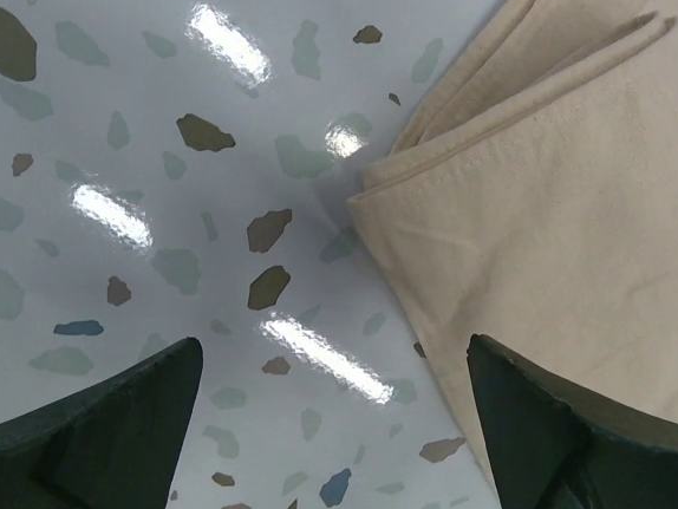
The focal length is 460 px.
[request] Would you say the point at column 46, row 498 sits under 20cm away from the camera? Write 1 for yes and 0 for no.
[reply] 1
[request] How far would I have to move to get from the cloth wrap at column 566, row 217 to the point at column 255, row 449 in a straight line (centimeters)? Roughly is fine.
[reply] 16cm
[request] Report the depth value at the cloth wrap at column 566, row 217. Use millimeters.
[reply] 167mm
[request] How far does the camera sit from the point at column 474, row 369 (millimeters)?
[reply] 140mm
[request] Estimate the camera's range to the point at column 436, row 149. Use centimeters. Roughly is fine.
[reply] 15cm
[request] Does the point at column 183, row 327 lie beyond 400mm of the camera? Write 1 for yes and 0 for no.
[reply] 0
